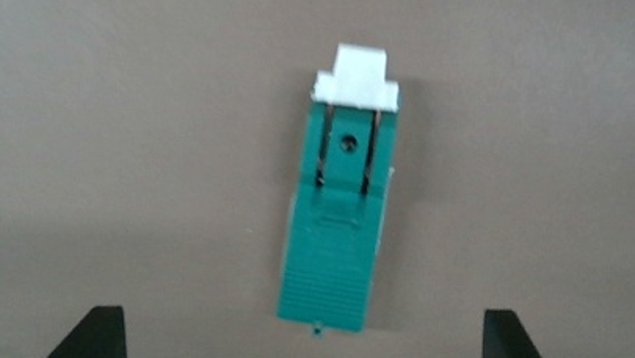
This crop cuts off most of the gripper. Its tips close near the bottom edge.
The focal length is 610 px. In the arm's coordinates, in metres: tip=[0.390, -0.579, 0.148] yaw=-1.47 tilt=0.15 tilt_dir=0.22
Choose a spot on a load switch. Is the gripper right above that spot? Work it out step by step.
Load switch: pixel (347, 201)
Where the gripper would land: (326, 258)
Error right in the picture ~ 0.011 m
Error up in the picture ~ 0.027 m
Picture right, in the arm's axes = (cos(yaw), sin(yaw)) = (cos(-1.47), sin(-1.47)) = (0.101, -0.995)
Picture up, in the arm's axes = (-sin(yaw), cos(yaw)) = (0.995, 0.101)
Move = error right * picture right + error up * picture up = 0.011 * (0.101, -0.995) + 0.027 * (0.995, 0.101) = (0.028, -0.008) m
Target = tip + move = (0.390, -0.579) + (0.028, -0.008) = (0.418, -0.587) m
Length of the move = sqrt(0.028**2 + (-0.008)**2) = 0.029 m
Lined up (within 0.02 m)? 0.029 >= 0.02, so no
